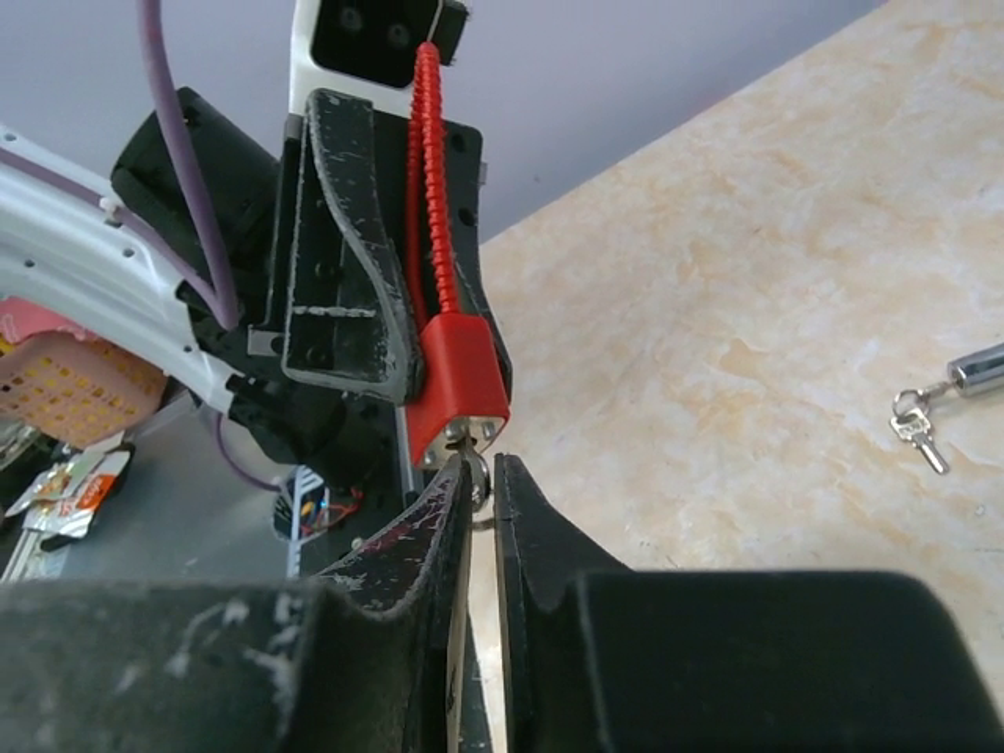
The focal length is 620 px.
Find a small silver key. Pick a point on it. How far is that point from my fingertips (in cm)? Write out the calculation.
Where the fingertips would meet: at (486, 465), depth ≈ 14.9 cm
Small silver key: at (912, 427), depth ≈ 34.6 cm
Ahead = object depth - fingertip depth = 34.6 - 14.9 = 19.7 cm
Right of the fingertips ≈ 23.7 cm
Down from the fingertips ≈ 0.6 cm
Straight-line distance = √(ahead² + right² + down²) = √(19.7² + 23.7² + 0.6²) = 30.8 cm
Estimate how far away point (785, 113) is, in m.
0.581
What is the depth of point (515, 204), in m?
0.752
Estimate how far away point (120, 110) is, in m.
0.606
